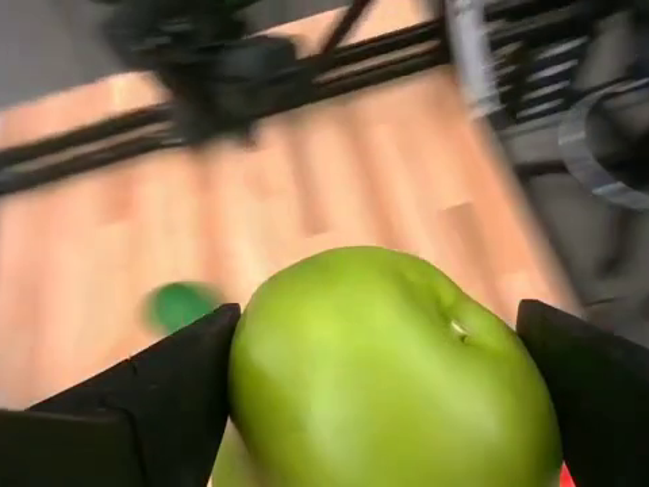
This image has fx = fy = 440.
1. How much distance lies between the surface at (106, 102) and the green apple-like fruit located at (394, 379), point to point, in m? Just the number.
0.797
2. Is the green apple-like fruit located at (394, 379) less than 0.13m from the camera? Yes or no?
yes
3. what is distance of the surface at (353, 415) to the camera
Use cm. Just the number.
7.5
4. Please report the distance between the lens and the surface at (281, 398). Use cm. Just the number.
8.0
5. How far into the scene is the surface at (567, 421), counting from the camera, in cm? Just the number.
8.5
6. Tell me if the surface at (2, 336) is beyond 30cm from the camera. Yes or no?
yes
